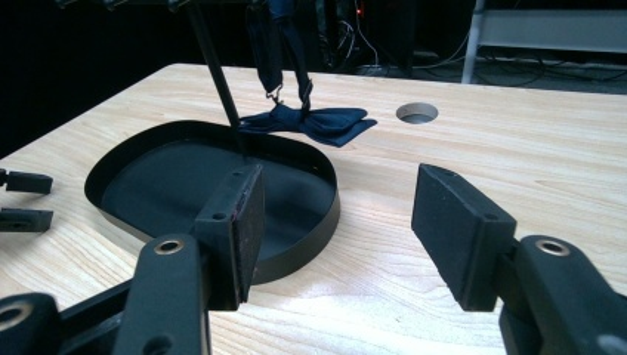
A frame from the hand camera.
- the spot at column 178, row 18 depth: 1365 mm
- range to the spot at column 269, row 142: 355 mm
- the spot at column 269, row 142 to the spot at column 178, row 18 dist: 1308 mm
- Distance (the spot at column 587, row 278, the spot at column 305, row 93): 201 mm
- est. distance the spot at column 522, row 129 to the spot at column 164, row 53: 1384 mm
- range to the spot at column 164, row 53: 1335 mm
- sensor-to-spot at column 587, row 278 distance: 57 mm
